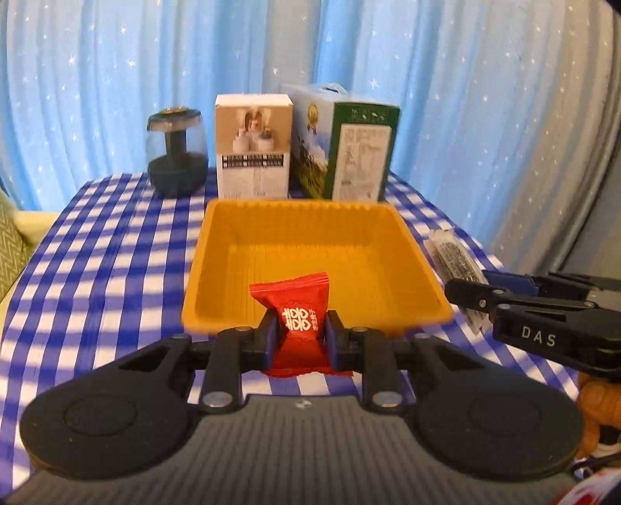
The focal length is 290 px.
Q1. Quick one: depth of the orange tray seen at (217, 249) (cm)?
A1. 35.2cm

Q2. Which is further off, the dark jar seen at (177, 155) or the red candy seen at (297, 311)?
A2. the dark jar

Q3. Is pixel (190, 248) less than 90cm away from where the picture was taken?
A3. yes

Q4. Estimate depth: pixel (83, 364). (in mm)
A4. 233mm

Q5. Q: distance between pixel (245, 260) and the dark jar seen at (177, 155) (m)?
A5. 0.278m

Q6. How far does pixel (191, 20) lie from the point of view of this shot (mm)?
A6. 525mm

